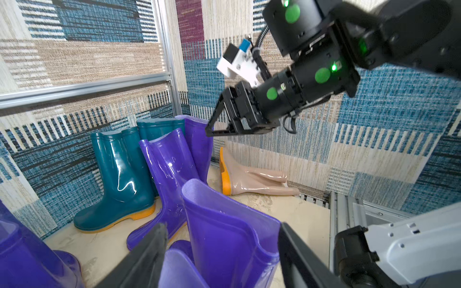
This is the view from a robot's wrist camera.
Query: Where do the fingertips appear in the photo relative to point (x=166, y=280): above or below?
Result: above
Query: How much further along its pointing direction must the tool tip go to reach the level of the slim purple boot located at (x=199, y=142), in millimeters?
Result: 388 millimeters
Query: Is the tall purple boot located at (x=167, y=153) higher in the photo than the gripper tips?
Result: yes
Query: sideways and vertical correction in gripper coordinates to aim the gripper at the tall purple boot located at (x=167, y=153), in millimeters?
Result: left by 169 millimeters, down by 168 millimeters
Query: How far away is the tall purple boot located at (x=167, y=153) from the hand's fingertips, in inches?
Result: 16.9 inches
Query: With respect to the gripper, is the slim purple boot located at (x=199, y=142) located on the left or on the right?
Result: left
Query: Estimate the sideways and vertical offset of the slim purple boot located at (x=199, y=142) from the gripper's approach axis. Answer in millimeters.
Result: left by 74 millimeters, down by 148 millimeters
